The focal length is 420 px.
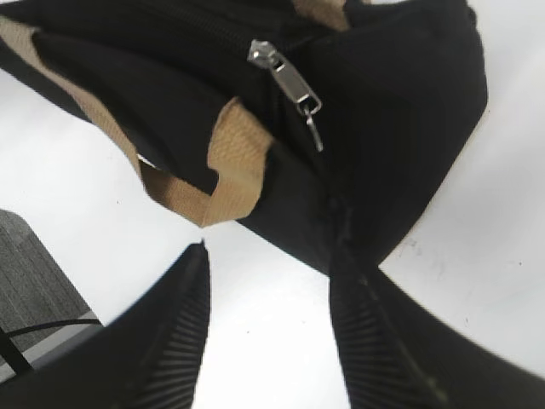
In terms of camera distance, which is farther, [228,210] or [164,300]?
[228,210]

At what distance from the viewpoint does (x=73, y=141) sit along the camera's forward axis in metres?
0.41

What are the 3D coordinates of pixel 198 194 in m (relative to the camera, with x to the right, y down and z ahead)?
(-0.056, 0.004, 0.308)

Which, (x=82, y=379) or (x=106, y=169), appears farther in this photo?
(x=106, y=169)

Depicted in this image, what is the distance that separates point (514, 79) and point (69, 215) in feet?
1.30

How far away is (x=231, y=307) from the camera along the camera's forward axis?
0.34 m

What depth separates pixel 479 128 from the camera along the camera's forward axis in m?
0.30

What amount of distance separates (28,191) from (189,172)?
239 mm

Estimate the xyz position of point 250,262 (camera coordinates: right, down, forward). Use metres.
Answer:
(-0.019, 0.060, 0.342)

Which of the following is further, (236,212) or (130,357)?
(236,212)

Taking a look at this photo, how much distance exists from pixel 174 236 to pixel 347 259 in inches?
11.22

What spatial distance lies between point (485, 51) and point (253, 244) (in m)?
0.22

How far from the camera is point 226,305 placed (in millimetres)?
346

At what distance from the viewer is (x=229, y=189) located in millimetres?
223

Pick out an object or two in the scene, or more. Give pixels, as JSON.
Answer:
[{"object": "black bag", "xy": [401, 128]}]

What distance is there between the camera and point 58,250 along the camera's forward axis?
410 mm

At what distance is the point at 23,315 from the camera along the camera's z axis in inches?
58.51

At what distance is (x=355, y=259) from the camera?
0.10 metres
